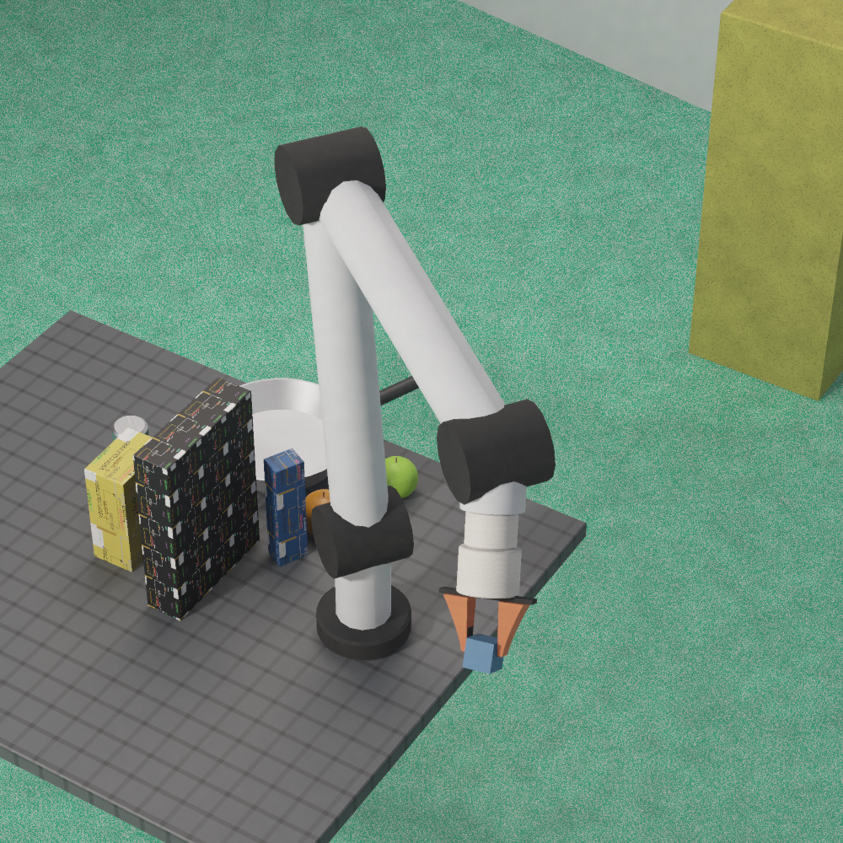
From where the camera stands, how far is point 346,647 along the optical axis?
3.31 m

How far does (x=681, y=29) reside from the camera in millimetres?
5620

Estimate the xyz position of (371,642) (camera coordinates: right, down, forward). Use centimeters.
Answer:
(-6.9, 30.4, 329.9)

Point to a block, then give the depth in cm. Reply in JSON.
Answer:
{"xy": [482, 654], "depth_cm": 285.8}

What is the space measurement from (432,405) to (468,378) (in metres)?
0.06

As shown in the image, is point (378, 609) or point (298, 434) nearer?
point (378, 609)

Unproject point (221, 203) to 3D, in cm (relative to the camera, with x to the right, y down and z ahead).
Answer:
(-45.1, -49.0, 539.8)

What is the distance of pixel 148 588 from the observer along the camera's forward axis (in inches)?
132.87

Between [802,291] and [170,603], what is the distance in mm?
1827

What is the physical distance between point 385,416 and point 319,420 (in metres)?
1.13

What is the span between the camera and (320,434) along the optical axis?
3.68 meters

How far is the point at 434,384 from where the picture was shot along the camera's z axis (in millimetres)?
2851

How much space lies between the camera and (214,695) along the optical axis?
3270mm

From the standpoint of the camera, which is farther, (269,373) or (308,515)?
(269,373)

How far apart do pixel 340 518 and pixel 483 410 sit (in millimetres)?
436

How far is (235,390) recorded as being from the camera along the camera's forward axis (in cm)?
332.0

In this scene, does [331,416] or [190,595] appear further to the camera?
[190,595]

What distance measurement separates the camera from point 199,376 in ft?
12.45
